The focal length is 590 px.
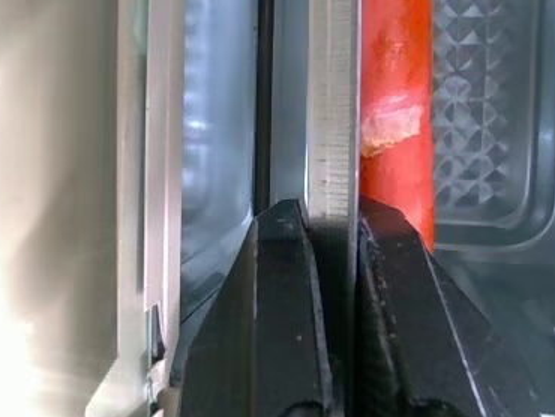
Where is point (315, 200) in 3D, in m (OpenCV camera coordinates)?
(0.005, -0.001, 0.077)

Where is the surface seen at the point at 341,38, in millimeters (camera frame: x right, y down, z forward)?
(8, -22, 75)

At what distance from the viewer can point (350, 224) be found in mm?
76

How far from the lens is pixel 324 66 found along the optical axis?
0.252ft

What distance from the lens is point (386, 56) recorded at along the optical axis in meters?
0.093

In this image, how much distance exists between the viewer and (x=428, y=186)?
3.97 inches

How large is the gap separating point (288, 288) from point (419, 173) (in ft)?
0.131

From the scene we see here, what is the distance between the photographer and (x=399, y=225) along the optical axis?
79mm

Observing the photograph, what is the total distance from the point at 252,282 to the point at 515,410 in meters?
0.030

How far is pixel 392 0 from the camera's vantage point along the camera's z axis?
9.2 centimetres

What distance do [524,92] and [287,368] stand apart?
1.177 feet

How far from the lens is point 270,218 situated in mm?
81

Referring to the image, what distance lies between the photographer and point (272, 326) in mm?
64

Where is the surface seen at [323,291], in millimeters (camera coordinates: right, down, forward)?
(6, 11, 77)

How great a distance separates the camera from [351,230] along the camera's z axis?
76 millimetres
